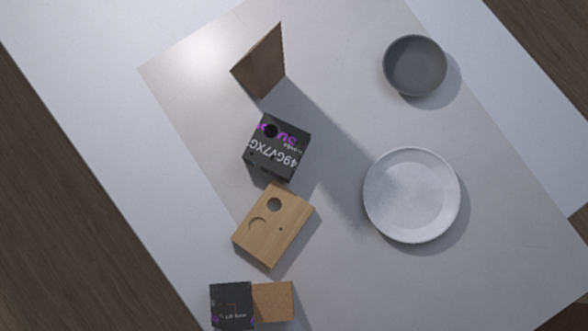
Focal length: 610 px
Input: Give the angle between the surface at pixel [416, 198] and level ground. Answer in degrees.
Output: 0 degrees
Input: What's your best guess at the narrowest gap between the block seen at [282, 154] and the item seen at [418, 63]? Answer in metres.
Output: 0.134 m
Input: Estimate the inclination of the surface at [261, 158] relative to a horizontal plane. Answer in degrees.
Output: 0 degrees
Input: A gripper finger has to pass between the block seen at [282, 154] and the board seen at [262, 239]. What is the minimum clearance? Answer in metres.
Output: 0.004 m
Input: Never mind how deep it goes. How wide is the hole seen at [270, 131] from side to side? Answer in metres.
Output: 0.020 m
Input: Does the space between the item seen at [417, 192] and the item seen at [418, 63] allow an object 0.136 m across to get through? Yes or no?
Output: no
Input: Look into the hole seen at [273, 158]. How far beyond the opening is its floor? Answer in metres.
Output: 0.005 m
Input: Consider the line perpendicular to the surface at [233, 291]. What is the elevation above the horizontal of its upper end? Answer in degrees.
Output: 73 degrees
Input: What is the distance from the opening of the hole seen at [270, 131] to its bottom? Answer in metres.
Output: 0.027 m
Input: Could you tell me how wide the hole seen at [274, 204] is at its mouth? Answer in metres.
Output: 0.021 m
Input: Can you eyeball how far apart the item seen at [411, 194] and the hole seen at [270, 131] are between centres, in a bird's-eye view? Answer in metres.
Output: 0.211 m
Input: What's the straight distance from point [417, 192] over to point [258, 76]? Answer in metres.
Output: 0.274 m
